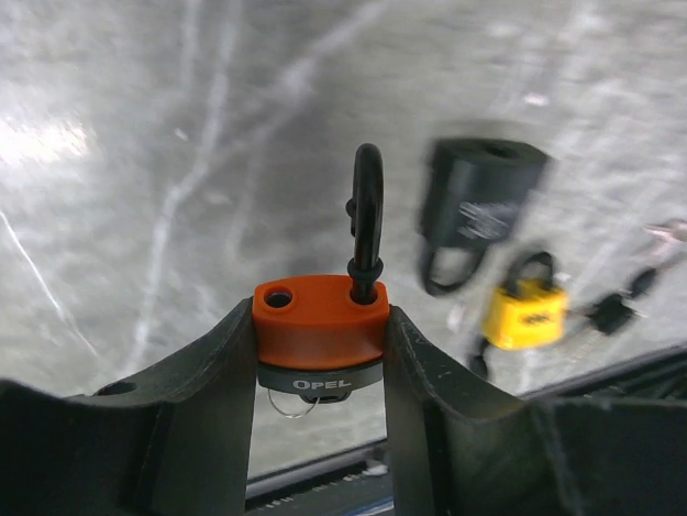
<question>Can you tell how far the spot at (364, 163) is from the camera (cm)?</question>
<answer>approximately 11.1 centimeters</answer>
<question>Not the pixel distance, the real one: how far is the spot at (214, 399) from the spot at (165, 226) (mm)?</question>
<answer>approximately 108 millimeters</answer>
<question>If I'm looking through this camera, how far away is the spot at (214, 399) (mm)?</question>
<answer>approximately 87 millimeters</answer>
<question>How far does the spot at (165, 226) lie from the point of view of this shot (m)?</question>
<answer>approximately 0.175 meters</answer>
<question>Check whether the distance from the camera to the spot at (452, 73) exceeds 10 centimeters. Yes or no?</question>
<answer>yes</answer>
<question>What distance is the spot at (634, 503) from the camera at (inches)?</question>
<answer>approximately 1.2 inches</answer>
